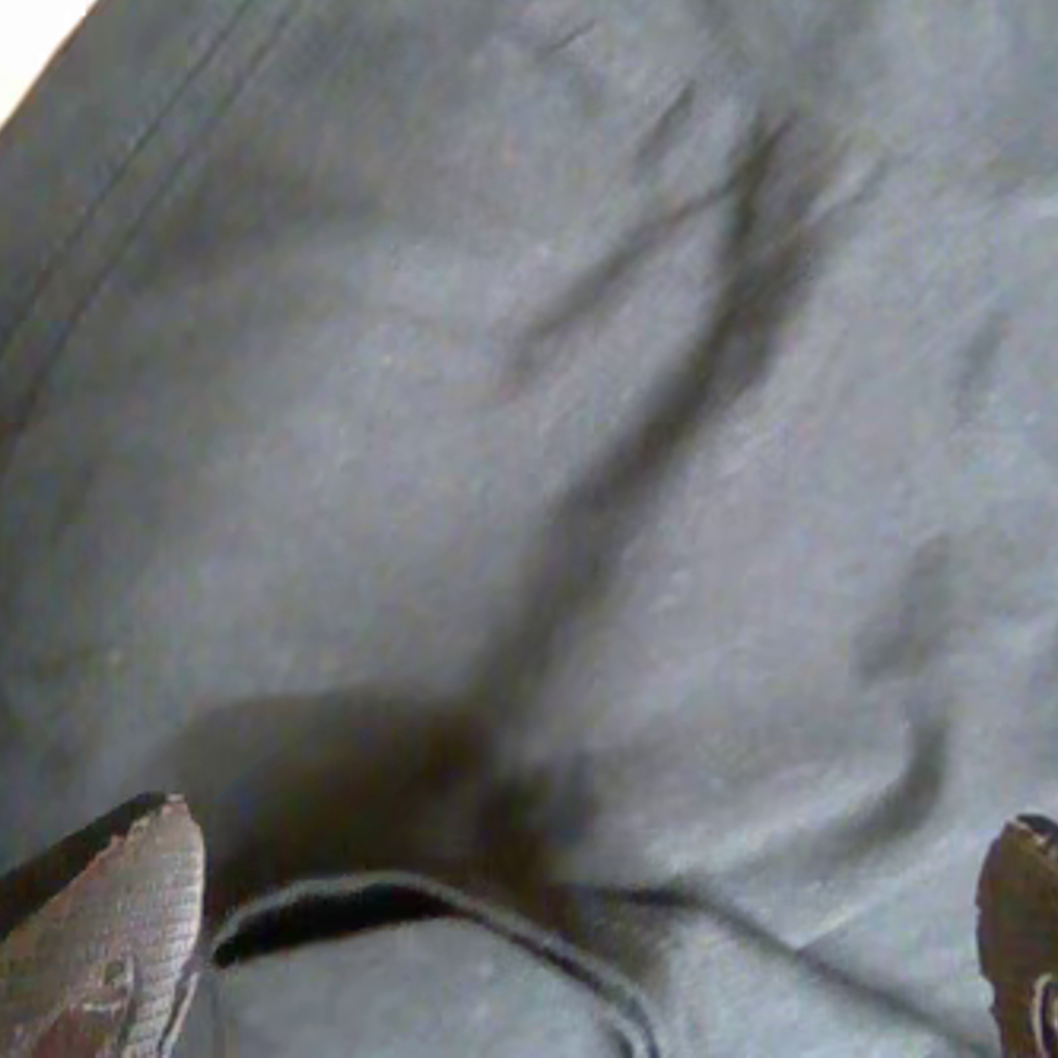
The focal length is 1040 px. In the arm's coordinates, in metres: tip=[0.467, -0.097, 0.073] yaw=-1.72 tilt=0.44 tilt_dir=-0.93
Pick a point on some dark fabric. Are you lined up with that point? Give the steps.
Dark fabric: at (732, 401)
Going straight down, the gripper lands at: (441, 623)
Error right in the image ≈ 0.051 m
Error up in the image ≈ 0.036 m
Image right, in the arm's axes = (cos(yaw), sin(yaw)) = (cos(-1.72), sin(-1.72)) = (-0.149, -0.989)
Image up, in the arm's axes = (-sin(yaw), cos(yaw)) = (0.989, -0.149)
Move = error right * image right + error up * image up = 0.051 * (-0.149, -0.989) + 0.036 * (0.989, -0.149) = (0.028, -0.056) m
Target = tip + move = (0.467, -0.097) + (0.028, -0.056) = (0.495, -0.153) m
Distance to move = sqrt(0.028^2 + (-0.056)^2) = 0.063 m
Lined up (within 0.02 m)? 0.063 >= 0.02, so no
